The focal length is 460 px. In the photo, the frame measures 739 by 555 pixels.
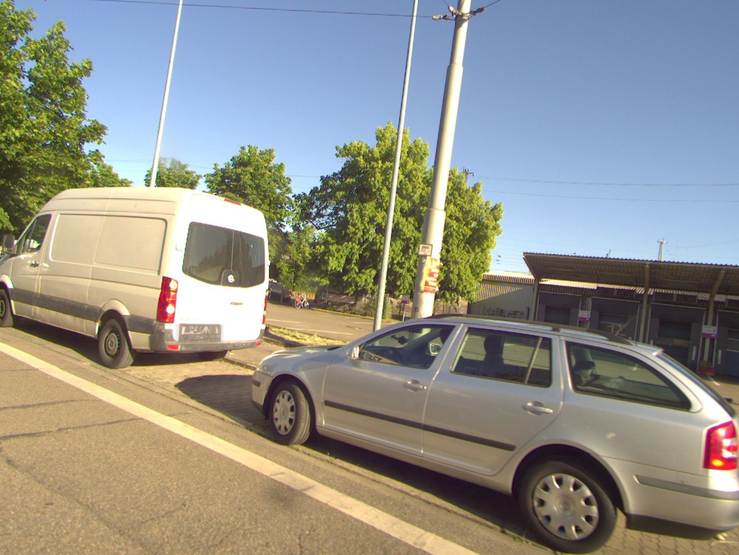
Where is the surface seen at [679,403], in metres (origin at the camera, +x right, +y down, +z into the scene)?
(2.03, 0.80, 2.98)

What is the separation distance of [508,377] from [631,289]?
1180 inches

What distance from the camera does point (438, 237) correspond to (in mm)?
7759

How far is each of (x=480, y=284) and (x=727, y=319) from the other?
16.8m

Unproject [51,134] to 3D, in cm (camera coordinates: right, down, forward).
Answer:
(-783, -337, 1124)

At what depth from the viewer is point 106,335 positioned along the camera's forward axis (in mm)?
6582

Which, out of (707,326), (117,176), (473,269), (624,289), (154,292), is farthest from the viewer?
(117,176)

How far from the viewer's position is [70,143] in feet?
38.0

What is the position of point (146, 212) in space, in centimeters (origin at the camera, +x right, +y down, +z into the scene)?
(-317, -88, 650)

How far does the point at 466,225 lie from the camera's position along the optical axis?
36.2 metres

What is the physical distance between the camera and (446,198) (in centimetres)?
793

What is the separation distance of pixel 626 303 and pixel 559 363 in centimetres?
2644

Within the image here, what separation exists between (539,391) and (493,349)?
2.34ft

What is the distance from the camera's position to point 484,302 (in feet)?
122

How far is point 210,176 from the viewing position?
122 feet

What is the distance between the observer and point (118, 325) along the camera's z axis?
253 inches

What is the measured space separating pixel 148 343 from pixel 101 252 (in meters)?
1.78

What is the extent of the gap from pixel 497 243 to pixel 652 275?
1333 cm

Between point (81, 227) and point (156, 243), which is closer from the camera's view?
point (156, 243)

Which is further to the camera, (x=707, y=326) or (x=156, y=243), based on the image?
(x=707, y=326)

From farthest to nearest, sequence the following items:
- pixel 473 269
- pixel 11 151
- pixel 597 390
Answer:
1. pixel 473 269
2. pixel 11 151
3. pixel 597 390

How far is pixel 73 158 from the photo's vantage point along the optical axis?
40.4ft

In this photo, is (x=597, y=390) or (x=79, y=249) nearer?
(x=597, y=390)
